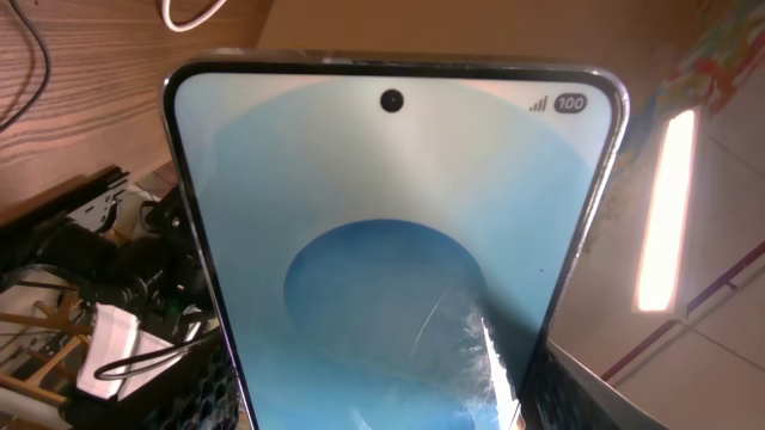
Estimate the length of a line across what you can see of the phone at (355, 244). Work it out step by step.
Physical span ≈ 7.3 cm
Edges: (197, 244), (581, 244)
Span in pixels = 581 - 197 = 384 px
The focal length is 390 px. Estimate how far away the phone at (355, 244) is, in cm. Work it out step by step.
Distance from the camera = focal length · physical span / span in pixels = 390 · 7.3 / 384 = 7.4 cm
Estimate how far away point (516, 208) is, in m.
0.069
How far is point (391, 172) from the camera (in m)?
0.067
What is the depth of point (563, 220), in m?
0.070
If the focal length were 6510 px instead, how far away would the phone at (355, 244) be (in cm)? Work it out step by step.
Distance from the camera = focal length · physical span / span in pixels = 6510 · 7.3 / 384 = 123.8 cm
